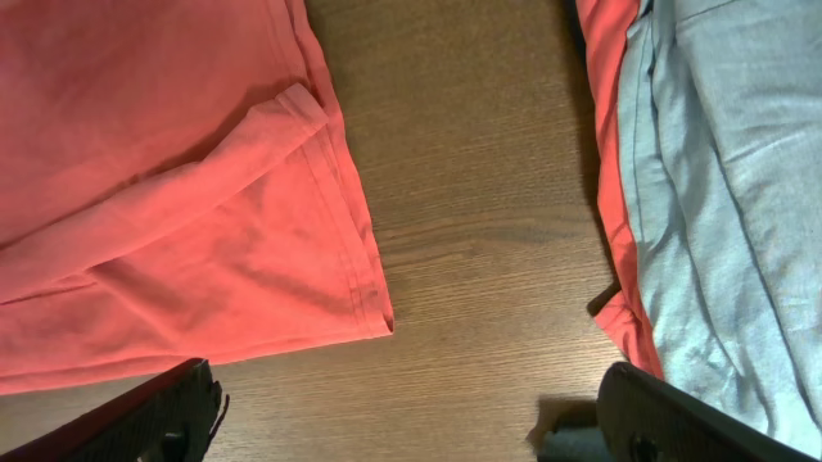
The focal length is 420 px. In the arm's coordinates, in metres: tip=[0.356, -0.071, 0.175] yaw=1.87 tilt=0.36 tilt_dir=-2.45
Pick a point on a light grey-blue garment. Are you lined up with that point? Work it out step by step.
Light grey-blue garment: at (721, 78)
Spot straight below the gripper: (448, 256)
Gap right in the image ≈ 0.129 m
Gap up in the image ≈ 0.097 m
Image right, in the arm's axes = (cos(yaw), sin(yaw)) = (cos(1.87), sin(1.87)) = (-0.295, 0.956)
Image up, in the arm's axes = (-sin(yaw), cos(yaw)) = (-0.956, -0.295)
Move = gap right × image right + gap up × image up = 0.129 × (-0.295, 0.956) + 0.097 × (-0.956, -0.295) = (-0.131, 0.095) m
New position = tip + move = (0.356, -0.071) + (-0.131, 0.095) = (0.225, 0.024) m
Distance to move = √((-0.131)² + 0.095²) = 0.162 m
Lined up (within 0.02 m)? 0.162 ≥ 0.02, so no
